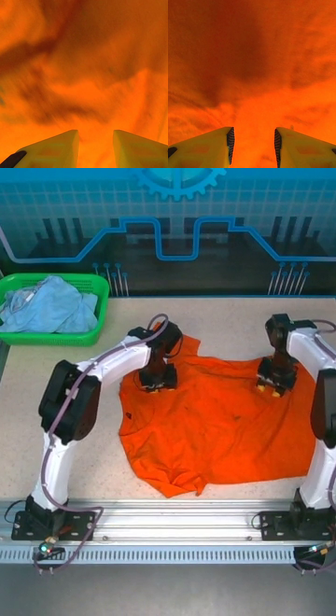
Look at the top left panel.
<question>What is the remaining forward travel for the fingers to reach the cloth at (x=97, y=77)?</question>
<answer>45mm</answer>
